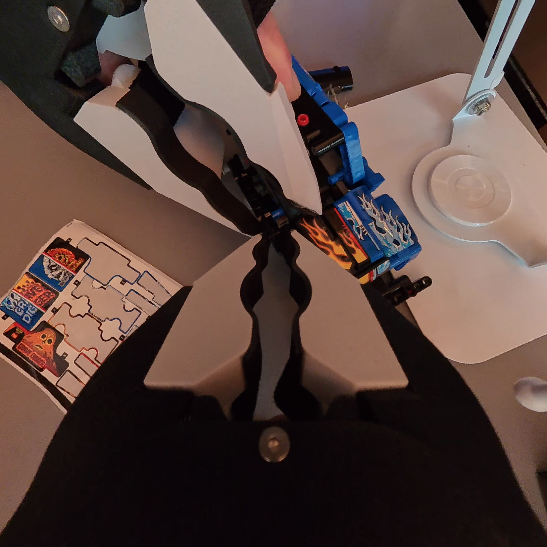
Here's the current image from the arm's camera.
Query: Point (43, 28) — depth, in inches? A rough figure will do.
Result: Approx. 3 in
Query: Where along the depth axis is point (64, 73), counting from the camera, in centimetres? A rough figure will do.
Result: Approx. 10 cm
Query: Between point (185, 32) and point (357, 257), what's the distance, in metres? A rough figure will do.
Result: Approx. 0.11 m
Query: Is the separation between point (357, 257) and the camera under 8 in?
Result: Yes
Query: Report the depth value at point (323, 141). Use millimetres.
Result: Approx. 125 mm
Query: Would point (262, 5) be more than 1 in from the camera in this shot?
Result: Yes
